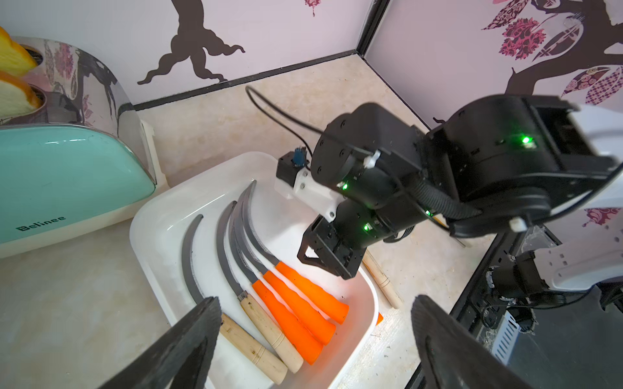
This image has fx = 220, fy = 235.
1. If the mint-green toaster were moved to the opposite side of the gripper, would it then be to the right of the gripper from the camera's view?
Yes.
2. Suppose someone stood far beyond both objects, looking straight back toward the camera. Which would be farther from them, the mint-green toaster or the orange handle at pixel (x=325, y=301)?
The mint-green toaster.
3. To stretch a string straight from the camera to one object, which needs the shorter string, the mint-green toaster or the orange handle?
The mint-green toaster.
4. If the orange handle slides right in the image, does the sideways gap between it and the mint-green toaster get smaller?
No.
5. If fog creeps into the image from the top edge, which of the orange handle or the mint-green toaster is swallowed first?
The mint-green toaster.
